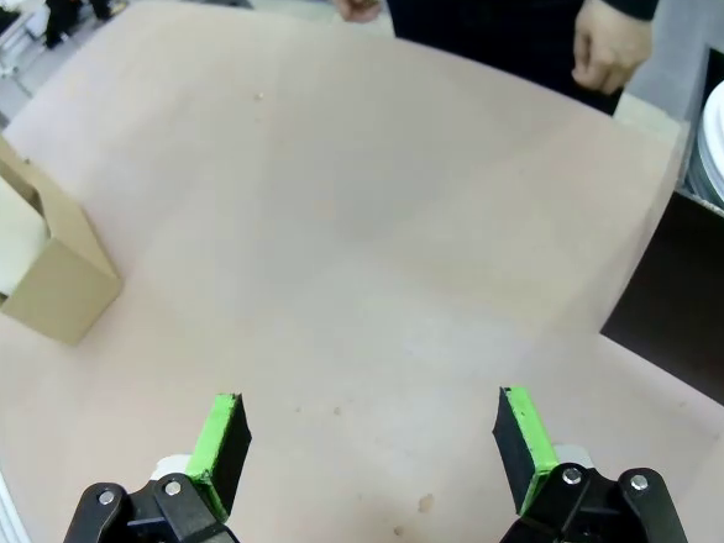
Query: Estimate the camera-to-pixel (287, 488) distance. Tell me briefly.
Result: Roughly 25.4 cm from the viewpoint.
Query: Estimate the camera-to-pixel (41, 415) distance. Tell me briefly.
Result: Roughly 33.1 cm from the viewpoint.
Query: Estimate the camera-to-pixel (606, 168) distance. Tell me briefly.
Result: Roughly 29.7 cm from the viewpoint.
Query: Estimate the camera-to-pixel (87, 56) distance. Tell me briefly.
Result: Roughly 68.7 cm from the viewpoint.
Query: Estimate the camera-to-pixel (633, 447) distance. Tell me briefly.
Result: Roughly 21.1 cm from the viewpoint.
